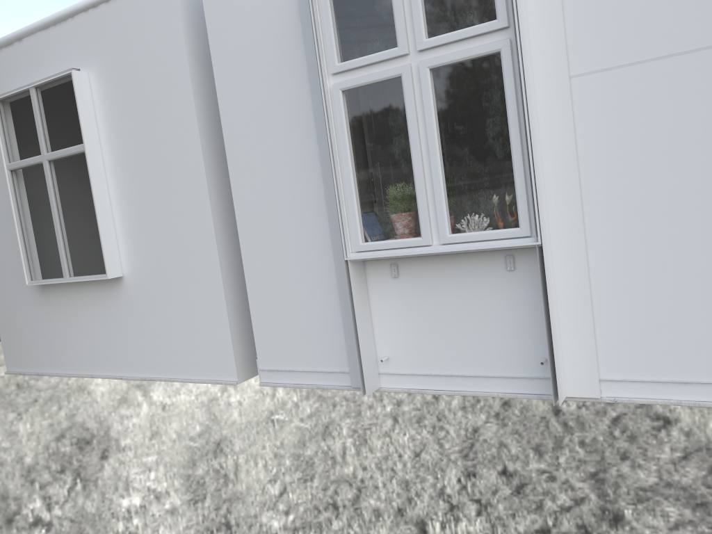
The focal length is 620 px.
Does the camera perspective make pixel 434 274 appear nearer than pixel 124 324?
Yes

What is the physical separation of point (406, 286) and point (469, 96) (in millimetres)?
1084

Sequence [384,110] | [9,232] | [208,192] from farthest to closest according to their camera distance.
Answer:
[9,232], [208,192], [384,110]

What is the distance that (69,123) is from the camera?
252 inches

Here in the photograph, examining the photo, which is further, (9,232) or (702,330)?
(9,232)

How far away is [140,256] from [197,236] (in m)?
0.61

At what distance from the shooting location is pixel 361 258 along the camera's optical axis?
3393 mm

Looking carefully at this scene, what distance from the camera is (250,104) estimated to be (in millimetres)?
3827

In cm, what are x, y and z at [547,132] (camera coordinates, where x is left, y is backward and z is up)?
(-91, -294, 63)

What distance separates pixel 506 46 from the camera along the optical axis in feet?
9.39

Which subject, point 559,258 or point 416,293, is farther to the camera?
point 416,293

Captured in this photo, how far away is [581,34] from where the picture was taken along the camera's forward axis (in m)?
2.82

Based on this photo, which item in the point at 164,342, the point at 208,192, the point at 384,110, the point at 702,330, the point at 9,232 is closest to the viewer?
the point at 702,330

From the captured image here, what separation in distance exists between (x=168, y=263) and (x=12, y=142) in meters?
1.91

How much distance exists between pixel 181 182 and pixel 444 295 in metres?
2.02

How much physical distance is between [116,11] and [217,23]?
94 centimetres

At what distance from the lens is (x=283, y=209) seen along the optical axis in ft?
12.5

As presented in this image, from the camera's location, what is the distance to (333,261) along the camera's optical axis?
145 inches

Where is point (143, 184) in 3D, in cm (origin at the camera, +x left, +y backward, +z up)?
(152, -441, 57)

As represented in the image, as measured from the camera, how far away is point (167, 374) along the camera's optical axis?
460 centimetres

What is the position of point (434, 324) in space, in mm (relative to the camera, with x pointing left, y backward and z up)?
(-434, -3420, -330)

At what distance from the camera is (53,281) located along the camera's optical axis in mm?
4927

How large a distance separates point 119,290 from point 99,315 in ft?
1.16
